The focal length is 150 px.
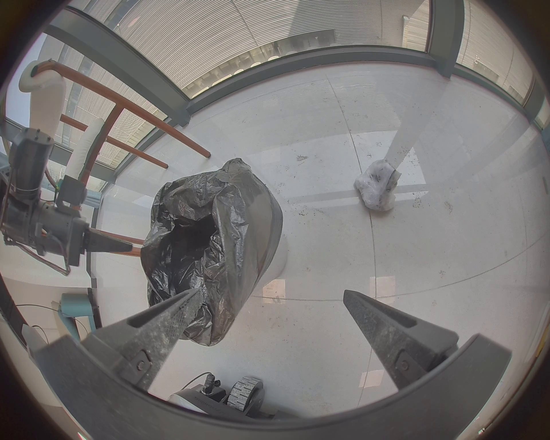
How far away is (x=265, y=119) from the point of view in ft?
1.575

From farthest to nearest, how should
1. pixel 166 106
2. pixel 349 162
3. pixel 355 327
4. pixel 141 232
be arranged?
pixel 141 232, pixel 166 106, pixel 349 162, pixel 355 327

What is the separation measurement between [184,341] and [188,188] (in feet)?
2.166

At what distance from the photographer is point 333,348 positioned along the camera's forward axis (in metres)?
0.287

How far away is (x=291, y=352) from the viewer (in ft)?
1.041

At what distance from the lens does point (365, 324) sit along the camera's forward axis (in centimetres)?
6.4

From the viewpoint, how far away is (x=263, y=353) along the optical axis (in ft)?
1.118

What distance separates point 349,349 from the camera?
271mm

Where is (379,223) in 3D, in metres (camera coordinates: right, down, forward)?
(0.252, 0.006, 0.309)

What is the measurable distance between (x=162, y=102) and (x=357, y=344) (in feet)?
3.950

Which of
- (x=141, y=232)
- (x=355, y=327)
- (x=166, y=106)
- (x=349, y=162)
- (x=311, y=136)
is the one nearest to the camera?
(x=355, y=327)

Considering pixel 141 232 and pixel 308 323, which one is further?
pixel 141 232

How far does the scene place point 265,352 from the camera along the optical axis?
1.115 ft

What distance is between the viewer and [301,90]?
0.453 meters

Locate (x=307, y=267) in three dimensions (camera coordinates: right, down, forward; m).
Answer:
(0.082, 0.114, 0.352)

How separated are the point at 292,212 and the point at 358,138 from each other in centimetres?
29.1

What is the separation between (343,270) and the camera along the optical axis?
0.321 metres

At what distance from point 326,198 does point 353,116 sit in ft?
0.964

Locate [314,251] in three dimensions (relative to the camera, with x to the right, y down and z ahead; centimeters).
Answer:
(9.8, 7.5, 35.3)

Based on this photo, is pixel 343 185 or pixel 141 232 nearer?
pixel 343 185

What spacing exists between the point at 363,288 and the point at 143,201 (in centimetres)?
110.3

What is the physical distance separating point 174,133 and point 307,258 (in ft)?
1.798

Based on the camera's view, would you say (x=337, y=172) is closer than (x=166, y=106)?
Yes
